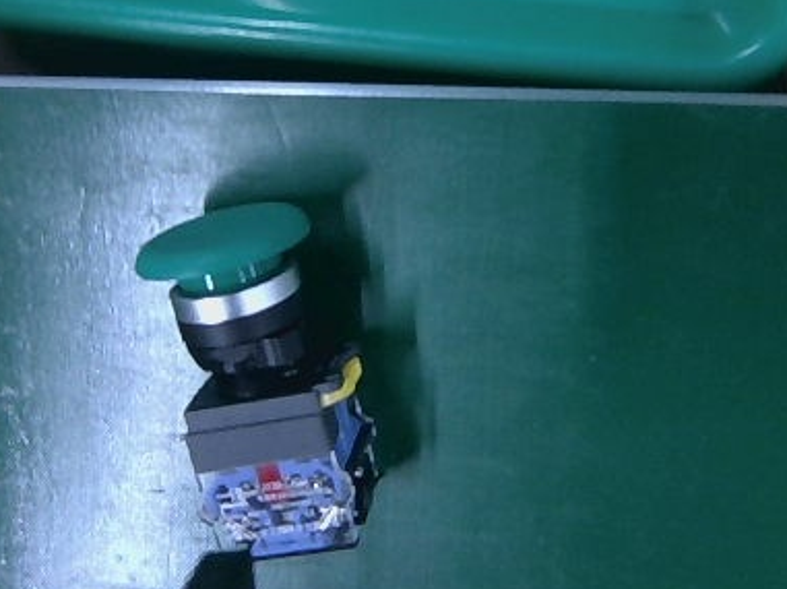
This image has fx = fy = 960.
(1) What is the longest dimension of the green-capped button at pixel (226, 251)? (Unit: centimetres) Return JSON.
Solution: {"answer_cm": 3.6}
